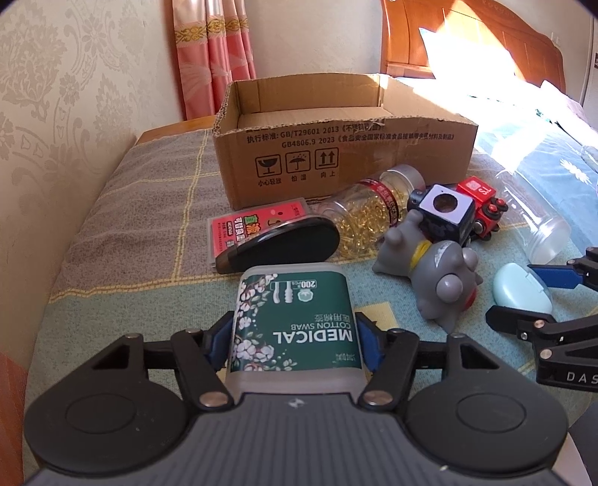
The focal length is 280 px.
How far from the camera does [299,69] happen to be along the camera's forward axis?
121.5 cm

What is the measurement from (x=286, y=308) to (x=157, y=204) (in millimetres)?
204

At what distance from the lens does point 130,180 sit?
297mm

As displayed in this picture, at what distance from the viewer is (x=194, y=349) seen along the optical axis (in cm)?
8.4

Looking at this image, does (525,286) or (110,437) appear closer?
(110,437)

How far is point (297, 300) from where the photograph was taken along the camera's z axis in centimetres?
13.0

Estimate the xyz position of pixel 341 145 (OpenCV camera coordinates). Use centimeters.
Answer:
(3.7, -8.6, 21.4)

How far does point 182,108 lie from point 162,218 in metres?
0.743

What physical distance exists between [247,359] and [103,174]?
363mm

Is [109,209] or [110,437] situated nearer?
[110,437]

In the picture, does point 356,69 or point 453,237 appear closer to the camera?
point 453,237

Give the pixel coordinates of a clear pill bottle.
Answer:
(370,213)

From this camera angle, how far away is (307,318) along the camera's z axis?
0.123 m

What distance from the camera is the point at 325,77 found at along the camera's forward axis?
37.7 centimetres

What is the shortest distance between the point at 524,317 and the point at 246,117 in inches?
16.66

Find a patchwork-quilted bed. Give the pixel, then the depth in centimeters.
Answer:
[123, 209], 25.2 centimeters

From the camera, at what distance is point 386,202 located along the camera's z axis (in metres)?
0.188

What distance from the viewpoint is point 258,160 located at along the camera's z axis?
21.0 centimetres

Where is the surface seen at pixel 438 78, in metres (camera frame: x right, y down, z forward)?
(0.704, -0.859, 1.049)

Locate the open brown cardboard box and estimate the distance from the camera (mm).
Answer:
[344,157], 222 mm
